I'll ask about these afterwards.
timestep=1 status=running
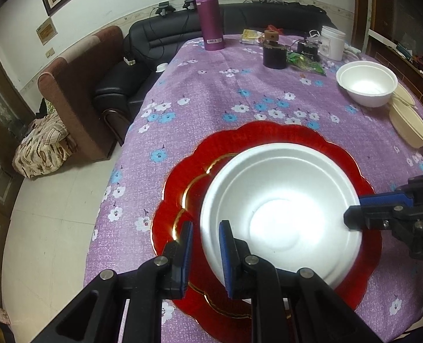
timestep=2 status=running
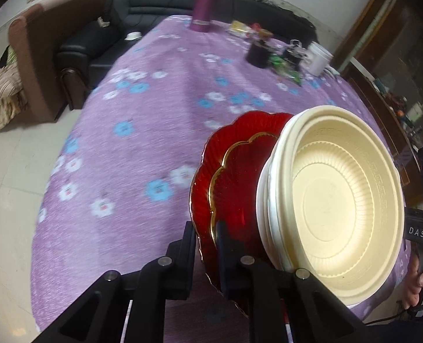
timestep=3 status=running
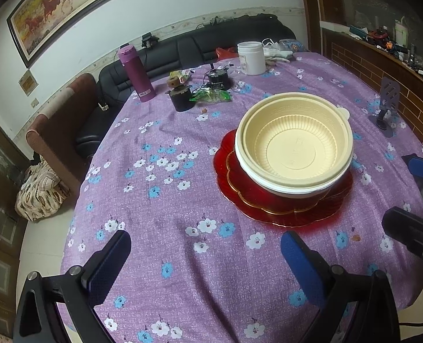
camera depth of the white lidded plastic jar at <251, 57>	480mm.
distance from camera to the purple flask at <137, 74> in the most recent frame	518mm.
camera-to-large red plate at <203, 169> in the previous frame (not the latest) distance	123mm.
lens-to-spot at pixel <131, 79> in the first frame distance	1072mm.
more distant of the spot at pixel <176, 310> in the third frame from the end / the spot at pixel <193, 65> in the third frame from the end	The spot at pixel <193, 65> in the third frame from the end.
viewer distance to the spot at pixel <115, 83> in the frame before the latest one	210mm.
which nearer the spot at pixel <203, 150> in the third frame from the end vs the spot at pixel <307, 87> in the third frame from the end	The spot at pixel <203, 150> in the third frame from the end.
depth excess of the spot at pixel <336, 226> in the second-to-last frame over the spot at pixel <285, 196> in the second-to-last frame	40mm.
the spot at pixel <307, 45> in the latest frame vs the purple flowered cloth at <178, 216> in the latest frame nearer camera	The purple flowered cloth at <178, 216> in the latest frame.
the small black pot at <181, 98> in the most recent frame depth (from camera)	442mm.
